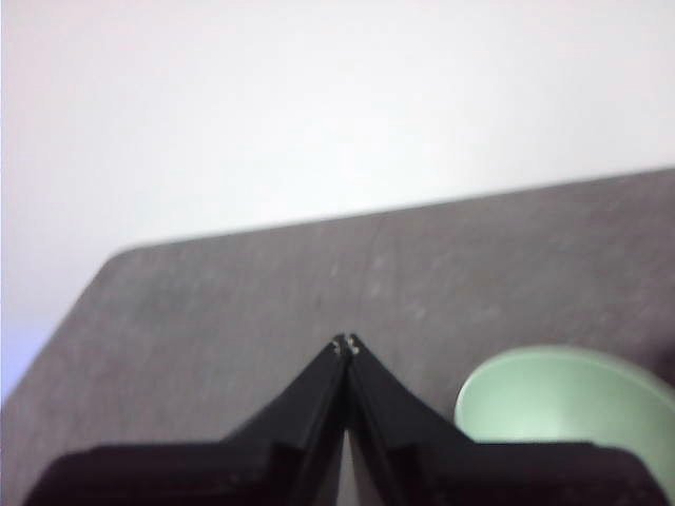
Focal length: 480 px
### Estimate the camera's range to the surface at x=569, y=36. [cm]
75.5

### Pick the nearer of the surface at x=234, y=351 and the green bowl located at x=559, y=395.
green bowl located at x=559, y=395

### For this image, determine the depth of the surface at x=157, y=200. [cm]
79.0

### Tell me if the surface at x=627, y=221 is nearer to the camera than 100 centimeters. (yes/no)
yes

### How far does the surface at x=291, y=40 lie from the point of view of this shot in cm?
70.2

